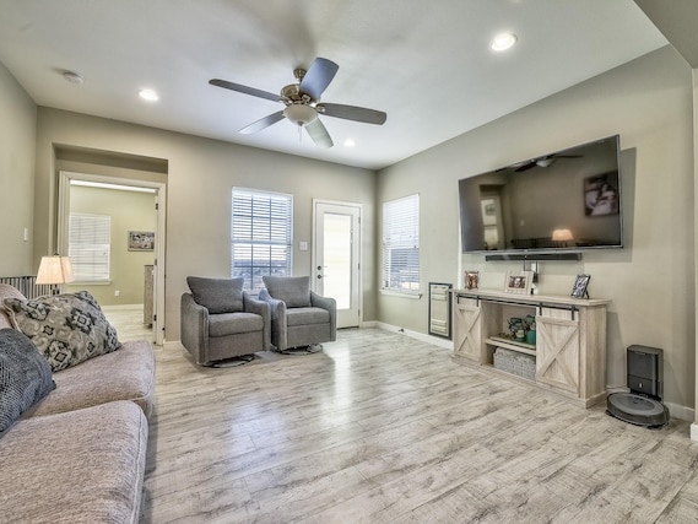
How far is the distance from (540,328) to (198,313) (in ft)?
10.9

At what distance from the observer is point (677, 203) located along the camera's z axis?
7.86 ft

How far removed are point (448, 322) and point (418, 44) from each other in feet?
10.4

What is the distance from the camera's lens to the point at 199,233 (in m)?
4.36

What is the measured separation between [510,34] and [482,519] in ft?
9.73

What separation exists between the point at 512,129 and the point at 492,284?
1725 mm

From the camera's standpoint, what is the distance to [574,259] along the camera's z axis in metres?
2.97

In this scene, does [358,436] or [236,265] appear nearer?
[358,436]

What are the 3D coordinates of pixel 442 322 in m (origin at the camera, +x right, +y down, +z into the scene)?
(1.27, 0.82, 4.40)

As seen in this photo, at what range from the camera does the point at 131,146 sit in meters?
3.96

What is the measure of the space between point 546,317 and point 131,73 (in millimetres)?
4239

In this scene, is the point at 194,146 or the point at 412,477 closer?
the point at 412,477

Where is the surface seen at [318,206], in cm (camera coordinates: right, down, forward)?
(-49, -89, 520)

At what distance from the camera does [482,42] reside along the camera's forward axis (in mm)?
2406

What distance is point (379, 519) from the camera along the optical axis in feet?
4.63

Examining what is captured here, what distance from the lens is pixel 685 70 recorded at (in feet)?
7.74

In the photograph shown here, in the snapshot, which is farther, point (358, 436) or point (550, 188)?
point (550, 188)

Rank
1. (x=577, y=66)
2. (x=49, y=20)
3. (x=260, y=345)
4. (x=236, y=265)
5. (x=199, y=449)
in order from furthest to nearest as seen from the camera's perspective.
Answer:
1. (x=236, y=265)
2. (x=260, y=345)
3. (x=577, y=66)
4. (x=49, y=20)
5. (x=199, y=449)

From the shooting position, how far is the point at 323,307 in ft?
14.1

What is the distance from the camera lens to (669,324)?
242 cm

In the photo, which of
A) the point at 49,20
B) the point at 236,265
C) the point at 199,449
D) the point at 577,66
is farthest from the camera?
the point at 236,265

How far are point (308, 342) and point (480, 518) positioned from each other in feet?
9.24

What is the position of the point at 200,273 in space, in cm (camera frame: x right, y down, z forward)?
(-201, 15, 438)
